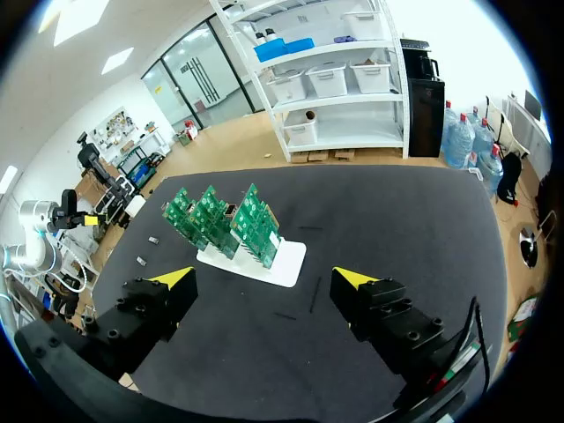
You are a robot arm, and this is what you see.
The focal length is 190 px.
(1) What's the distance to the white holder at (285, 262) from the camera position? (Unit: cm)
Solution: 29.5 cm
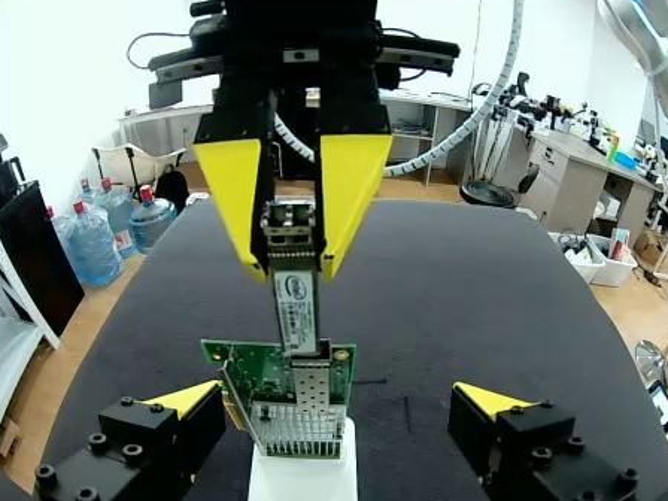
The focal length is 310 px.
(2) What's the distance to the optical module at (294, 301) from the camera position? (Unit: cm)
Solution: 10.9 cm
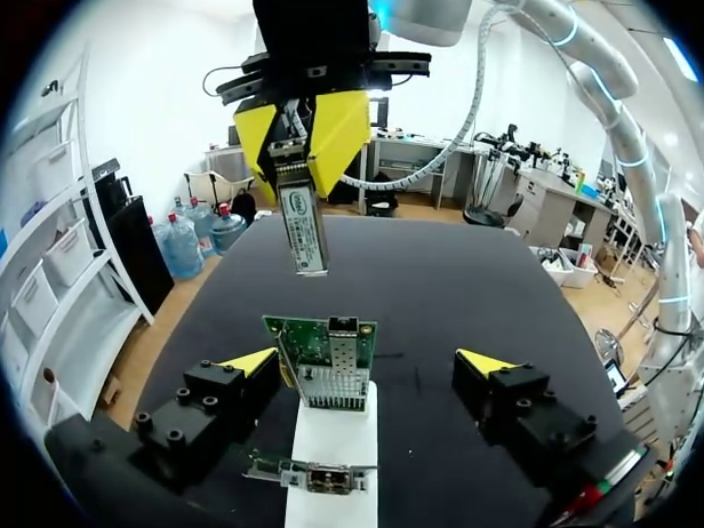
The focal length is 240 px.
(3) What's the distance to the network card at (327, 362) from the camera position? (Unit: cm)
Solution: 15.2 cm
